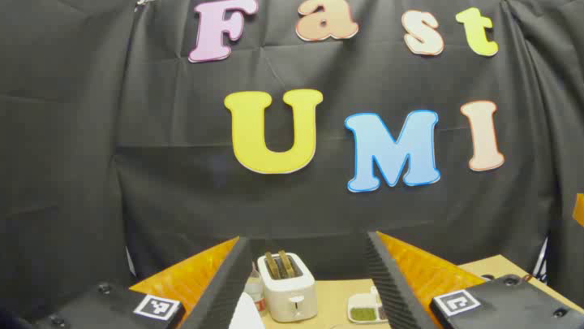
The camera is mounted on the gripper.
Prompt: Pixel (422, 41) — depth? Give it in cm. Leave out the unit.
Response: 87.6

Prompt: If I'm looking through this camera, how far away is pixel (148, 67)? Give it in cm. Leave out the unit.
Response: 99.4

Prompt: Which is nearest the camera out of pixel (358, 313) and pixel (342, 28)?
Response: pixel (358, 313)

